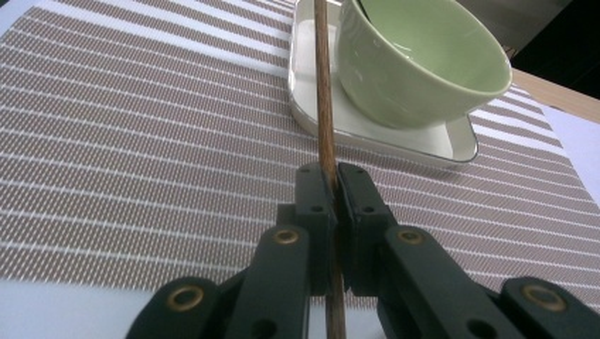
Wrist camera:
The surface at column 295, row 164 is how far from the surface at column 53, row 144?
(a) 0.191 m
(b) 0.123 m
b
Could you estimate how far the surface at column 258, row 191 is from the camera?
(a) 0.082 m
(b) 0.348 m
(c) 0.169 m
c
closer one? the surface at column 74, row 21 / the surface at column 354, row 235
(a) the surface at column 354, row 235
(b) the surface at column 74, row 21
a
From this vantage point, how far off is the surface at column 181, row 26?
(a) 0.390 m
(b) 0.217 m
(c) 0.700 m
b
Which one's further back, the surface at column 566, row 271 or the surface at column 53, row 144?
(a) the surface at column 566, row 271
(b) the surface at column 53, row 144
a
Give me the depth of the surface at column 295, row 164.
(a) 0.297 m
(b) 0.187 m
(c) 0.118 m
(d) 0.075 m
b
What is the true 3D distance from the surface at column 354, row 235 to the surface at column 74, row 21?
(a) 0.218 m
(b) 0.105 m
a
